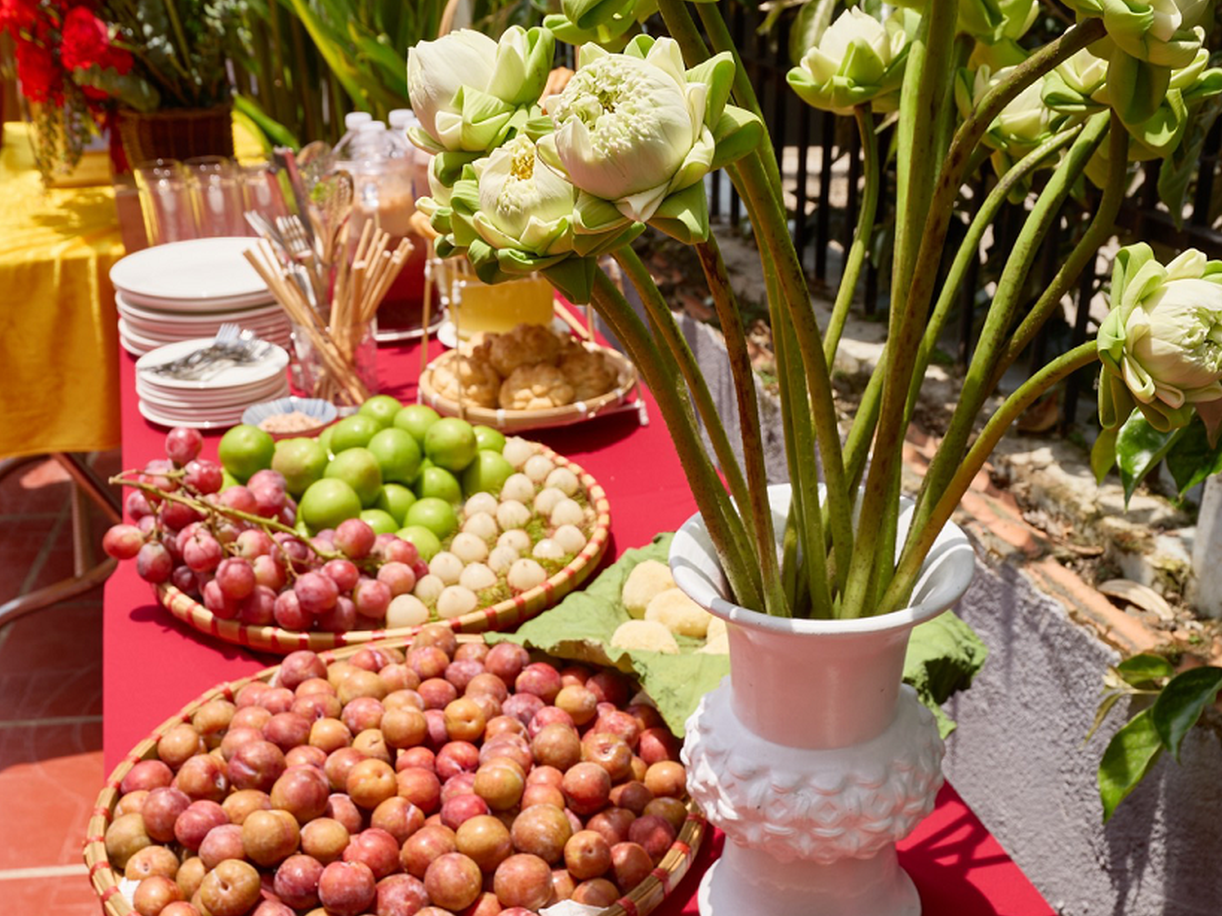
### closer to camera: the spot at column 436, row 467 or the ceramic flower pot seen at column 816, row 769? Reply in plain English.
Comparing the spot at column 436, row 467 with the ceramic flower pot seen at column 816, row 769, the nearer to the camera is the ceramic flower pot seen at column 816, row 769.

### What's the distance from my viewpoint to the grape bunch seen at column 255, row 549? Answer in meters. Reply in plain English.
In camera coordinates, the grape bunch seen at column 255, row 549 has a depth of 1.70 m.

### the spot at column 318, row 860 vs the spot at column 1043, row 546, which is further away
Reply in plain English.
For the spot at column 318, row 860 versus the spot at column 1043, row 546, the deeper object is the spot at column 1043, row 546.

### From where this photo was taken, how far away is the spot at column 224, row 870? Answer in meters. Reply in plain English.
The depth of the spot at column 224, row 870 is 1.32 m.

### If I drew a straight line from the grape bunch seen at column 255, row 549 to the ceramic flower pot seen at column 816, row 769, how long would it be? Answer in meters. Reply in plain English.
The direct distance between the grape bunch seen at column 255, row 549 and the ceramic flower pot seen at column 816, row 769 works out to 0.74 m.

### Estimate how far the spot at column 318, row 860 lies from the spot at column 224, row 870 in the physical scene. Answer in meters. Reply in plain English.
Measured point to point, the spot at column 224, row 870 and the spot at column 318, row 860 are 0.07 m apart.

